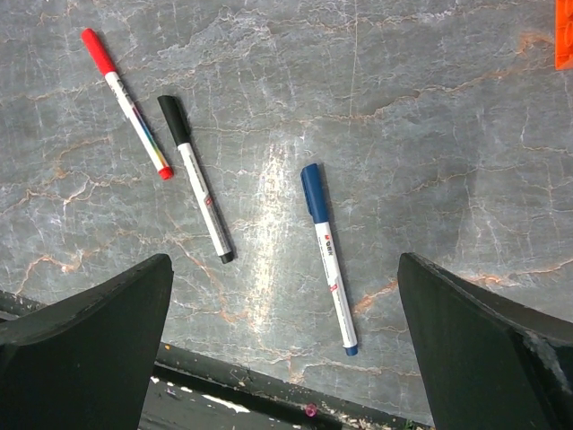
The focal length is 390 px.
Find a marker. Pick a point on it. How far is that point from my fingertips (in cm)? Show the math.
Where the fingertips would meet: pixel (285, 260), depth ≈ 14.9 cm
Marker: pixel (93, 44), depth ≈ 31.8 cm
Forward = object depth - fingertip depth = 31.8 - 14.9 = 16.9 cm
Right of the fingertips ≈ -16.0 cm
Down from the fingertips ≈ -15.9 cm
Distance = √(forward² + right² + down²) = √(16.9² + (-16.0)² + (-15.9)²) = 28.2 cm
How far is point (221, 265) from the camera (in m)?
0.317
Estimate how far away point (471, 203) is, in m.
0.252
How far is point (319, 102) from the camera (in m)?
0.274
